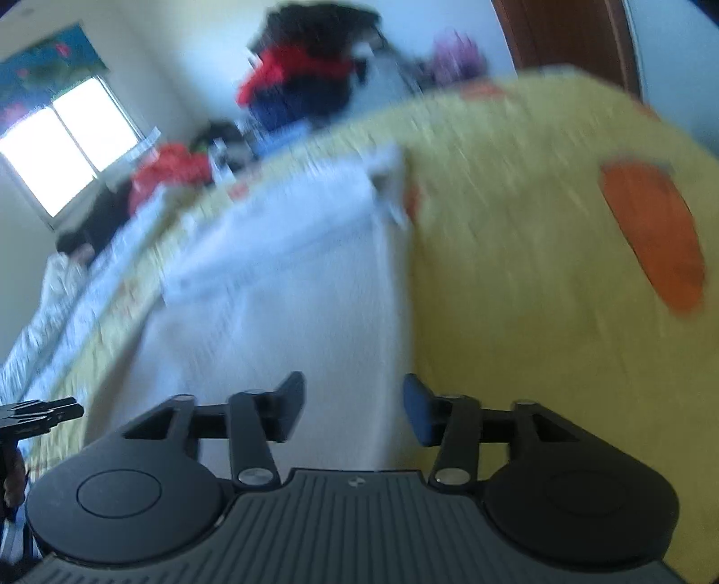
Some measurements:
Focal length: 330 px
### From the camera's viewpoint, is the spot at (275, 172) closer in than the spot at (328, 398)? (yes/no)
No.

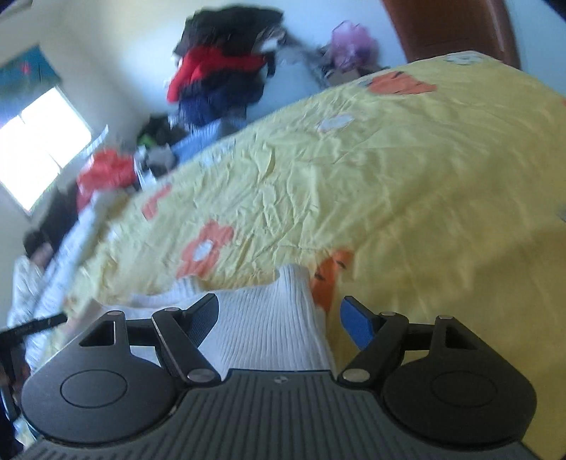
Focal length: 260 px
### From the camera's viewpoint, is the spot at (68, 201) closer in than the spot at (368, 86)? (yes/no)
No.

